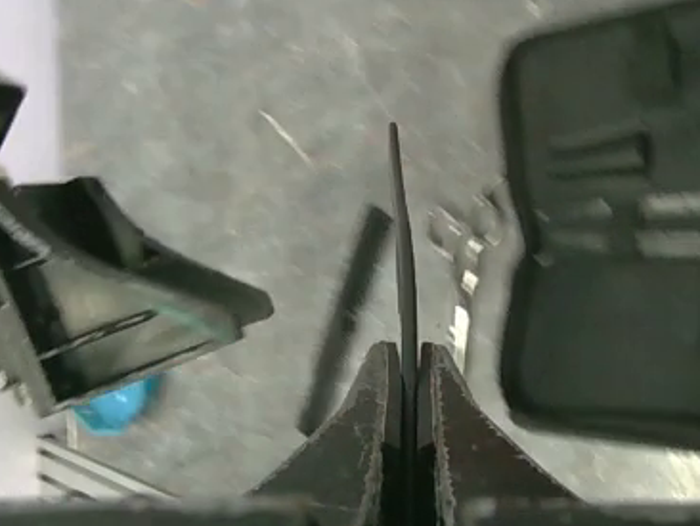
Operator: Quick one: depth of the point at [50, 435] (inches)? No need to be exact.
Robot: I'd estimate 35 in.
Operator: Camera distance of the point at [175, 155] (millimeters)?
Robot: 671 mm from the camera.
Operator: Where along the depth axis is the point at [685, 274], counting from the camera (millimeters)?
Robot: The point at [685, 274] sits about 345 mm away.
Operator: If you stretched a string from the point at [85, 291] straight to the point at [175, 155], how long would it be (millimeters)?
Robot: About 363 mm.
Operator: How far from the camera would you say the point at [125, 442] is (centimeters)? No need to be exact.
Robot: About 77 cm from the camera.
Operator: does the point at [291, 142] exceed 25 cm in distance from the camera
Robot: yes
